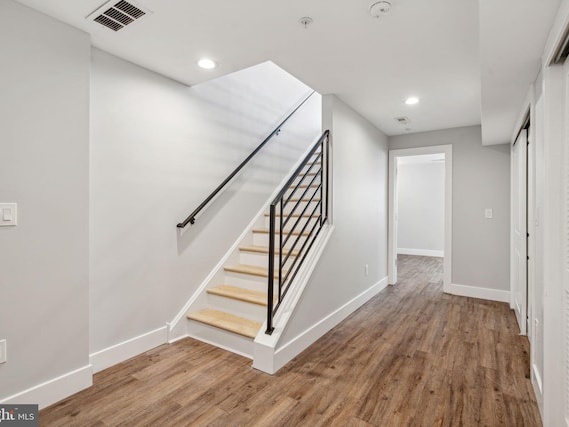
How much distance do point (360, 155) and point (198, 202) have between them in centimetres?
203

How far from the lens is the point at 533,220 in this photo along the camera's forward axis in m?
2.21

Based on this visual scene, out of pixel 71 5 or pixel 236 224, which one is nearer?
pixel 71 5

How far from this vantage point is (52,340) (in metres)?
1.83

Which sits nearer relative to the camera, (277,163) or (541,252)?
(541,252)

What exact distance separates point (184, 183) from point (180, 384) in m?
1.57

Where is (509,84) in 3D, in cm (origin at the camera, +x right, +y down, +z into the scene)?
(159, -91, 211)

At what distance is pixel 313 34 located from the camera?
1948 millimetres

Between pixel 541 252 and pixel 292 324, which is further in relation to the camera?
pixel 292 324

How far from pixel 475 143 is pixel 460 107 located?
1.01 metres

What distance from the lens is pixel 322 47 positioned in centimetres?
211

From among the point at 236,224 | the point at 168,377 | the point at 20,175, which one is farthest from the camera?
the point at 236,224

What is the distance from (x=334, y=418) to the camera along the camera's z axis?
169 centimetres

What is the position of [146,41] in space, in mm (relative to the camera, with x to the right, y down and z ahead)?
(-927, -1158, 2056)

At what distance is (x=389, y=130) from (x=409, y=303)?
2.40m

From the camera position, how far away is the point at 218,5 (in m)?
1.69

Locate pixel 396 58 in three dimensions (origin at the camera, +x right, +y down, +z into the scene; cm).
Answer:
(84, -116, 225)

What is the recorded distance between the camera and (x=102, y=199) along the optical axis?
217 centimetres

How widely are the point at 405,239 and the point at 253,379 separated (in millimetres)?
7212

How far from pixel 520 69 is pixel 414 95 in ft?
3.79

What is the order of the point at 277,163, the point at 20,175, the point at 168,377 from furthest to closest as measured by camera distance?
the point at 277,163 > the point at 168,377 > the point at 20,175

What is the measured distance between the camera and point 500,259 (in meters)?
3.94

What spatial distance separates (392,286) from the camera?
4.70m
